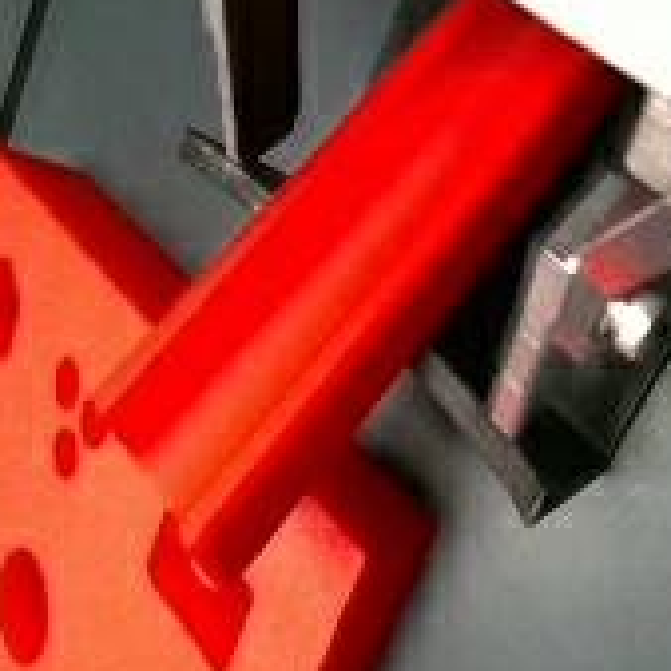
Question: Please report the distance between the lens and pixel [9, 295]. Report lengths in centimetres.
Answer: 28.6

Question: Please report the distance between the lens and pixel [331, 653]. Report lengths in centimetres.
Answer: 17.6

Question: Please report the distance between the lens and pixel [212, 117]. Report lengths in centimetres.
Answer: 27.2

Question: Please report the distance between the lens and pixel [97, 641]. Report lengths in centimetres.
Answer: 22.5

